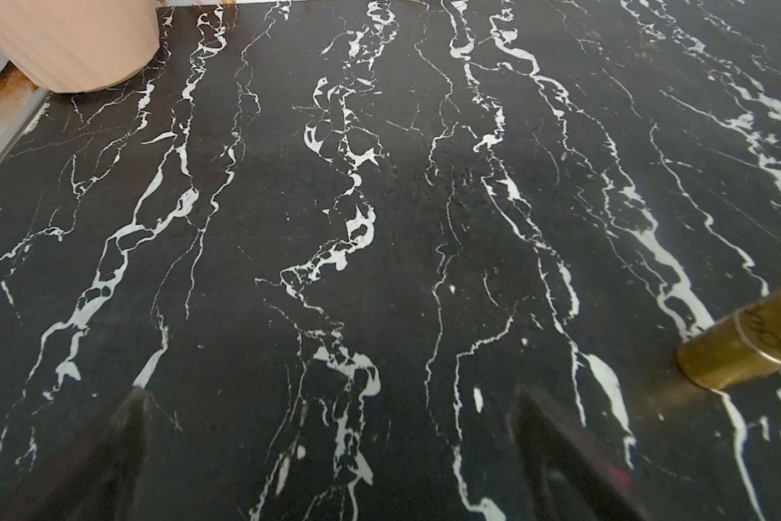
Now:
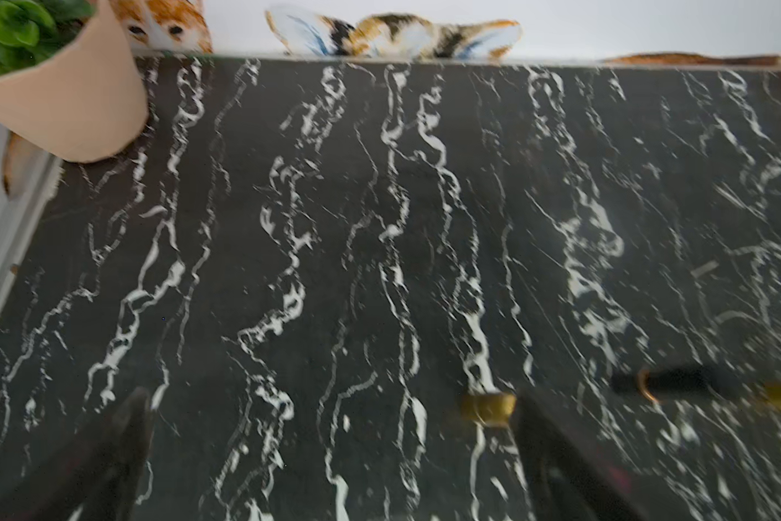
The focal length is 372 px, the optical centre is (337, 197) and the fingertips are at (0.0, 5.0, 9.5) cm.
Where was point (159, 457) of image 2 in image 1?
[145, 471]
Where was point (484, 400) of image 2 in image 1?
[715, 350]
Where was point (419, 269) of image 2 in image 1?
[542, 180]
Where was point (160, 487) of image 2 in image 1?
out of view
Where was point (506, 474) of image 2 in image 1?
out of view
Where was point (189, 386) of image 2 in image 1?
[201, 349]
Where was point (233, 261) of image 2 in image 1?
[269, 184]
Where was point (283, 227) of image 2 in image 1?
[335, 145]
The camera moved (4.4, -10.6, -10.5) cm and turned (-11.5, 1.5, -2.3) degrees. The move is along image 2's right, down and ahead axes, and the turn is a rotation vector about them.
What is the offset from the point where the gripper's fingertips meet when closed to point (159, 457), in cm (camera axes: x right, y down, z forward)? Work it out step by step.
Match in image 1: (145, 471)
Lens distortion: small, but non-square pixels can throw off triangulation
Estimated depth ≈ 26.1 cm
Right of the camera ≈ -12.5 cm
Down from the camera ≈ 17.1 cm
From the fingertips = (right, down, depth) - fingertips = (-12.5, 17.1, 26.1) - (0.0, 5.0, 9.5) = (-12.5, 12.1, 16.6) cm
Would the fingertips close on that exact spot? no
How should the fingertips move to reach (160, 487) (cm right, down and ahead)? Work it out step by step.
Match in image 1: out of view, so can't triangulate
Estimated depth ≈ 25.4 cm
Right of the camera ≈ -12.1 cm
Down from the camera ≈ 18.6 cm
From the fingertips = (right, down, depth) - fingertips = (-12.1, 18.6, 25.4) - (0.0, 5.0, 9.5) = (-12.1, 13.6, 15.9) cm
Would the fingertips close on that exact spot? no
